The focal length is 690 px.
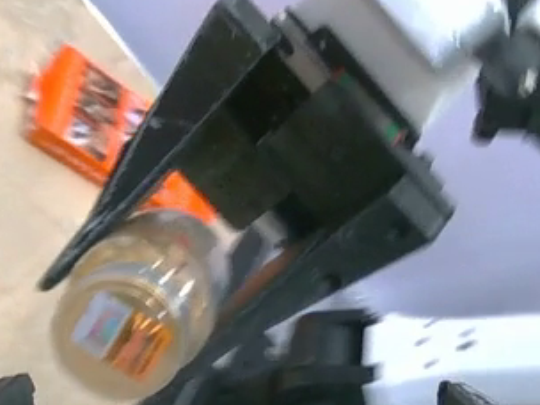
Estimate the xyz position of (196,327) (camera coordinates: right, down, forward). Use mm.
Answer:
(-23, 40, 215)

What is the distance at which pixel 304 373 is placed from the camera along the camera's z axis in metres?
0.47

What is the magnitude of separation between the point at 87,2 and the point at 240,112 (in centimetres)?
47.9

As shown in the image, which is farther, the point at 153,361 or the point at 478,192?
the point at 478,192

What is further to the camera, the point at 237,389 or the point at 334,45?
the point at 237,389

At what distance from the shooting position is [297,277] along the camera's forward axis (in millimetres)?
240

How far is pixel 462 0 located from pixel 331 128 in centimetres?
6.7

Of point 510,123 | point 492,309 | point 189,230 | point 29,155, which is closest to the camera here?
point 189,230

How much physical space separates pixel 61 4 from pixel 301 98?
47.2cm

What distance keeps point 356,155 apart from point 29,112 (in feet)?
1.29

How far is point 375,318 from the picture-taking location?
1.615 feet

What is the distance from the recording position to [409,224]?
22.0 centimetres

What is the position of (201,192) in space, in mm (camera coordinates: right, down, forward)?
(-28, -3, 291)

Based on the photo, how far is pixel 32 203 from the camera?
51.9cm

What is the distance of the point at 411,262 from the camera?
2.571 ft

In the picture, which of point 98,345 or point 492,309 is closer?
point 98,345

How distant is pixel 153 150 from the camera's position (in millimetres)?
238

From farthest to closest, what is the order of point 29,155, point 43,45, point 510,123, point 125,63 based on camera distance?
point 125,63, point 43,45, point 29,155, point 510,123

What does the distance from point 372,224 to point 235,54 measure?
69 millimetres

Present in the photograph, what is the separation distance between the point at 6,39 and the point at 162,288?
1.452ft

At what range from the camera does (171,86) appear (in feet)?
0.76

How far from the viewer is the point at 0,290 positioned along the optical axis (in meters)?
0.46

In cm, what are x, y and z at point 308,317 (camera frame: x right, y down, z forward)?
(2.9, 8.7, 51.5)
